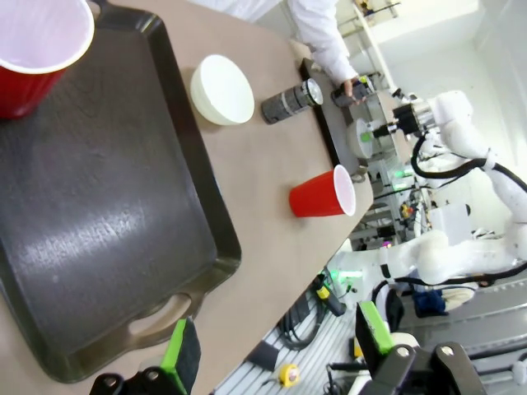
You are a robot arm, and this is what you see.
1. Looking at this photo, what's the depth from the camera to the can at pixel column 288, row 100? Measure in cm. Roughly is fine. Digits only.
53
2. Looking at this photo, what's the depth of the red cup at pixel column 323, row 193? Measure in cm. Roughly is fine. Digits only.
53
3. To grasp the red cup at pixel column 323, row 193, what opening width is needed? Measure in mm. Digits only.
79
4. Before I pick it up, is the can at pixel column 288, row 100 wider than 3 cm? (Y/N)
Y.
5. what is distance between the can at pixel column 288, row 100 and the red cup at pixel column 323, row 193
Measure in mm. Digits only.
182
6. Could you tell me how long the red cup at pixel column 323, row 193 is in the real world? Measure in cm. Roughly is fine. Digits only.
13
